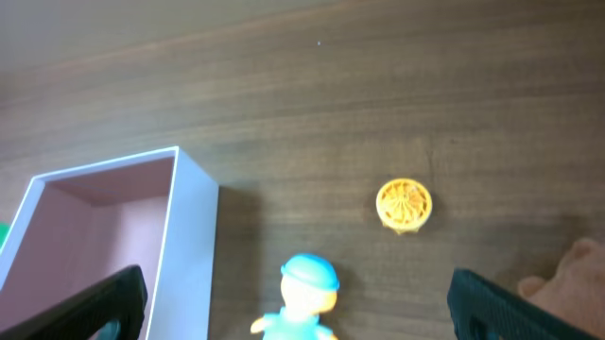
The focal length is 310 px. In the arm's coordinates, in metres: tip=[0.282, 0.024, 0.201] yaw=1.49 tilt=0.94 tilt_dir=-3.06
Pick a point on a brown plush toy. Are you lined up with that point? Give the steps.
Brown plush toy: pixel (568, 296)
Where the gripper would land if lowered straight down: (352, 316)
Error right in the picture ≈ 0.147 m
Error up in the picture ≈ 0.008 m
Picture right, in the arm's axes = (cos(yaw), sin(yaw)) = (cos(1.49), sin(1.49)) = (0.081, 0.997)
Picture up, in the arm's axes = (-sin(yaw), cos(yaw)) = (-0.997, 0.081)
Move = error right × picture right + error up × picture up = 0.147 × (0.081, 0.997) + 0.008 × (-0.997, 0.081) = (0.004, 0.147) m
New position = tip + move = (0.282, 0.024) + (0.004, 0.147) = (0.286, 0.171) m
Length of the move = √(0.004² + 0.147²) = 0.147 m
Lined up (within 0.02 m)? 0.147 ≥ 0.02, so no
